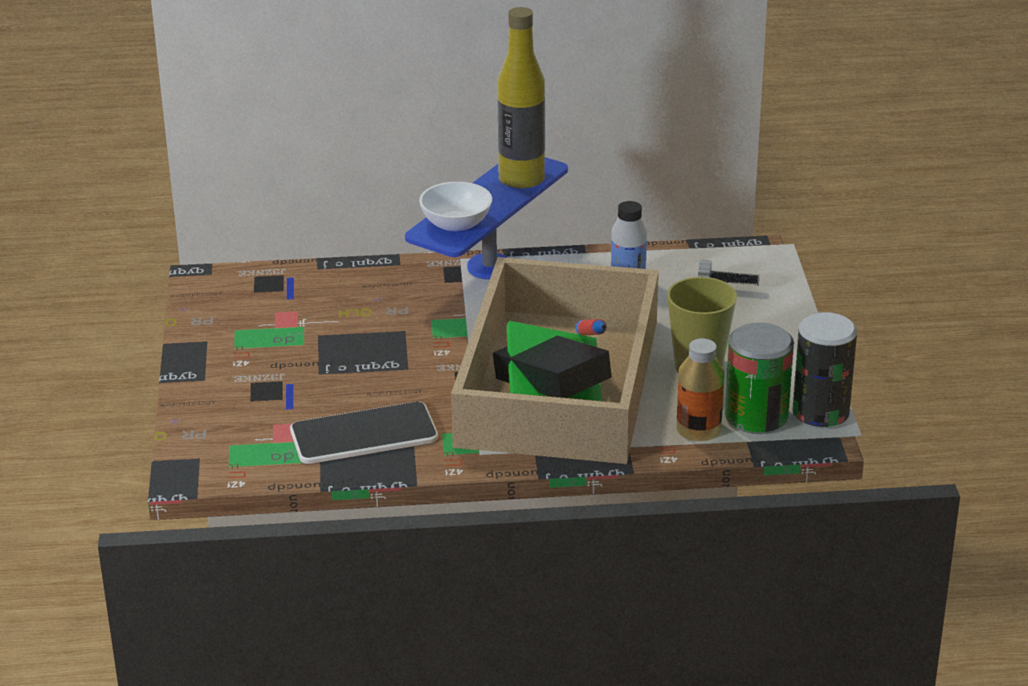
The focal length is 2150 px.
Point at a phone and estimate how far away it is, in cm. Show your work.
Pixel: (363, 432)
Edges: (295, 444), (432, 421)
Size in pixels = sqrt((432 - 295)^2 + (444 - 421)^2) = 139 px
Actual size ≈ 16.0 cm
Depth = focal length * actual size / size in pixels = 2150 * 16.0 / 139 = 247.5 cm
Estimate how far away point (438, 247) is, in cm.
263.1
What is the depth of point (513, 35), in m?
2.655
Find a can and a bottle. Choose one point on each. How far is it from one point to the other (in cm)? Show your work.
Can: at (759, 377), depth ≈ 242.8 cm
Bottle: at (521, 108), depth ≈ 268.9 cm
Gap in the image plane ≈ 42.6 cm
Depth gap = 268.9 - 242.8 = 26.1 cm
Straight-line distance = sqrt(gap in the image plane^2 + depth gap^2) = sqrt(42.6^2 + 26.1^2) = 50.0 cm
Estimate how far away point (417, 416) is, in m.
2.497
